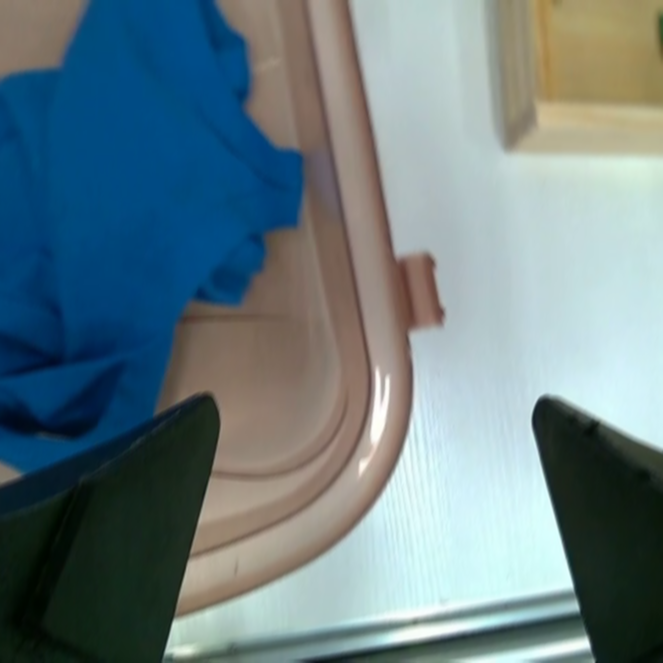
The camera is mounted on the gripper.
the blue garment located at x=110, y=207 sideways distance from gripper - left by 14.6 cm
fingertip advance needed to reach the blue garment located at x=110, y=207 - 15.3 cm
